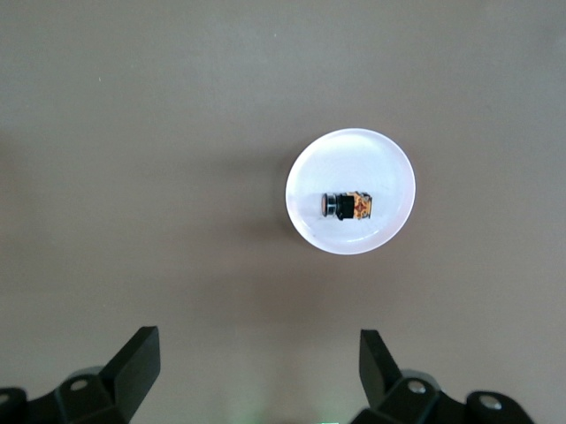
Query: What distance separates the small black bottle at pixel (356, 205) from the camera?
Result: 481 millimetres
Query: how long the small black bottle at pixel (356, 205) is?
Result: 69 millimetres
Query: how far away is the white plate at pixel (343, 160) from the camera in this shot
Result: 488 millimetres
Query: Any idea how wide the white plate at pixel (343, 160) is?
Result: 187 millimetres
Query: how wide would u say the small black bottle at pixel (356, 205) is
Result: 36 millimetres
